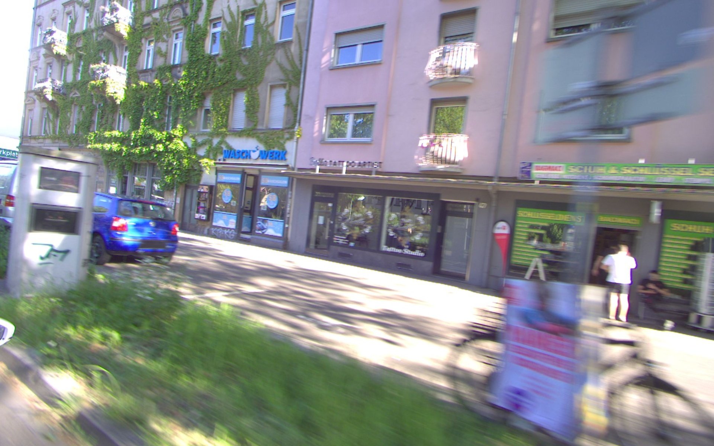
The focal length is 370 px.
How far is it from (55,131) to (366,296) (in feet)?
101

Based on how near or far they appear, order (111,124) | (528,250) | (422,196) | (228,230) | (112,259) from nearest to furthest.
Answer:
(112,259)
(528,250)
(422,196)
(228,230)
(111,124)

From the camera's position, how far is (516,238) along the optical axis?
437 inches

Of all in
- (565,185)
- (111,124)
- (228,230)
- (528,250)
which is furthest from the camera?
(111,124)

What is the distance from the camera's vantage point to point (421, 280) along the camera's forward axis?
37.8ft

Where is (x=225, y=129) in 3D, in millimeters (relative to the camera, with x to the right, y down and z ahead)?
(-6385, -4800, 17636)

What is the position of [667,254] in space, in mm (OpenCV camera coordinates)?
(7832, 536, 9311)

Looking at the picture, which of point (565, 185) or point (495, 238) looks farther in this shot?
point (495, 238)

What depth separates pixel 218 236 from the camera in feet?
57.7

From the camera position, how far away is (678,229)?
9.21 m

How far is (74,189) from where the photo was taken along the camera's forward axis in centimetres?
473

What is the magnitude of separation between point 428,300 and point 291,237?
8.23 m

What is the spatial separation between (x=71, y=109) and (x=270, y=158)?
769 inches

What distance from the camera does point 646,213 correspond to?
9.49m

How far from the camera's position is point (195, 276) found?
25.9 ft

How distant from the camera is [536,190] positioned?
10452mm

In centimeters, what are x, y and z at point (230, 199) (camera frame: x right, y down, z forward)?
(-607, -152, 1739)

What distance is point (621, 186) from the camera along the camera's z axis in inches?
386

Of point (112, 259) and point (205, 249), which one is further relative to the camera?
point (205, 249)

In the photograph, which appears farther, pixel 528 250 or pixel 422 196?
pixel 422 196

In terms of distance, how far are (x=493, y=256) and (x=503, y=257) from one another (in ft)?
0.99

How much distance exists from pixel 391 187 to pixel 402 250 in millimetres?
3434

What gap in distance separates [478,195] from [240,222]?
35.2 ft
